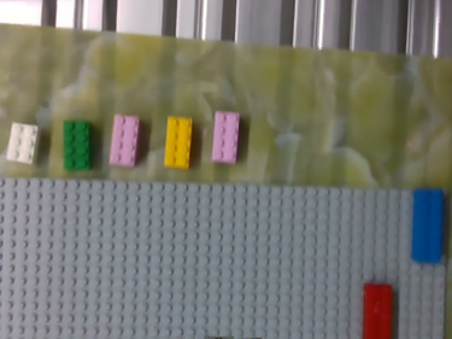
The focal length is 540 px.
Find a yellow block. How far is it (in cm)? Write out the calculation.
Location: (180, 123)
Opposite edges: (176, 166), (180, 117)
Size in the image = √((180 - 176)² + (166 - 117)²) = 49 px
True size ≈ 3.2 cm
Depth = focal length × true size / size in the image = 540 × 3.2 / 49 = 35.3 cm
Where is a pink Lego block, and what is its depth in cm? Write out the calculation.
Location: (228, 118)
Opposite edges: (224, 161), (227, 112)
Size in the image = √((227 - 224)² + (161 - 112)²) = 49 px
True size ≈ 3.3 cm
Depth = focal length × true size / size in the image = 540 × 3.3 / 49 = 36.4 cm
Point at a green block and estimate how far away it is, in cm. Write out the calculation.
Location: (75, 127)
Opposite edges: (77, 121), (77, 169)
Size in the image = 169 - 121 = 48 px
True size ≈ 3.1 cm
Depth = focal length × true size / size in the image = 540 × 3.1 / 48 = 34.9 cm
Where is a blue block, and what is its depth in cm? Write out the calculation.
Location: (428, 197)
Opposite edges: (426, 262), (429, 189)
Size in the image = √((429 - 426)² + (262 - 189)²) = 73 px
True size ≈ 4.8 cm
Depth = focal length × true size / size in the image = 540 × 4.8 / 73 = 35.5 cm
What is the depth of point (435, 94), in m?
0.373
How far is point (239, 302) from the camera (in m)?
0.363
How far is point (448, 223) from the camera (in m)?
0.372
